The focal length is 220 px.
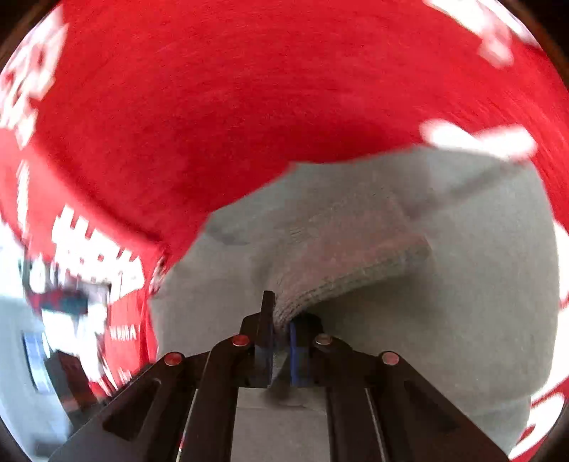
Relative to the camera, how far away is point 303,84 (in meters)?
0.132

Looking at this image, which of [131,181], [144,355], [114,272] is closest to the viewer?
[131,181]

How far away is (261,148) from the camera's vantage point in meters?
0.188

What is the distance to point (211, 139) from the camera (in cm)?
17.6

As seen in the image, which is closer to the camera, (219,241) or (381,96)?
(381,96)

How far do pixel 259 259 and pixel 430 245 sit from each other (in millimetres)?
148

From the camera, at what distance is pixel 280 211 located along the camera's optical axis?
208mm

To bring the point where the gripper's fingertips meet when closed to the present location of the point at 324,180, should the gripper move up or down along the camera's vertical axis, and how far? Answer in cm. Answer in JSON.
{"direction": "up", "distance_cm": 9.0}

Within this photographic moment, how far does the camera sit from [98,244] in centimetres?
40.5

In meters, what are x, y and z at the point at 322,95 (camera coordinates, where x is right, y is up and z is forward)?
(0.033, 0.112, 0.140)

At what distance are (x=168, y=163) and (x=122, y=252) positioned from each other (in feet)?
1.284

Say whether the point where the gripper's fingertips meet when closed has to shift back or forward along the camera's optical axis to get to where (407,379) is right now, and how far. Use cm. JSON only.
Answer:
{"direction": "back", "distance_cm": 7.3}

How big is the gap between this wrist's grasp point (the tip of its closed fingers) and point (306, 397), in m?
0.089

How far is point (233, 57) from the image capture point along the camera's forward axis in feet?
0.368

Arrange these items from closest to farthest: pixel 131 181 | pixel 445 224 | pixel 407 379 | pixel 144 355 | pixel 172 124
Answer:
pixel 407 379 < pixel 445 224 < pixel 172 124 < pixel 131 181 < pixel 144 355

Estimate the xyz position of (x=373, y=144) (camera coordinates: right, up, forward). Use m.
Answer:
(0.086, 0.089, 0.175)

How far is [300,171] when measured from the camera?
20.1cm

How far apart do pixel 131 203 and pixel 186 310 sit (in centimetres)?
16.0

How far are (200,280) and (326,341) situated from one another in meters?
0.210

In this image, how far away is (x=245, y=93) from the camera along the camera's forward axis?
139 mm

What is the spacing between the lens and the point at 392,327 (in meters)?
0.125

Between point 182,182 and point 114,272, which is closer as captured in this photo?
point 182,182

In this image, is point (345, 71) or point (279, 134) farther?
point (279, 134)

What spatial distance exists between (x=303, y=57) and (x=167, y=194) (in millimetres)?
207

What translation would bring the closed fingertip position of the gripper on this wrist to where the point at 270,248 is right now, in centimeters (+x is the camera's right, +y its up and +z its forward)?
(-1.0, 3.0, 7.5)

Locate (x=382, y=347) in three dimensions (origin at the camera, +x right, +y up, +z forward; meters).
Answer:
(0.069, -0.071, 0.125)

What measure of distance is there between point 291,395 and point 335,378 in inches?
4.66
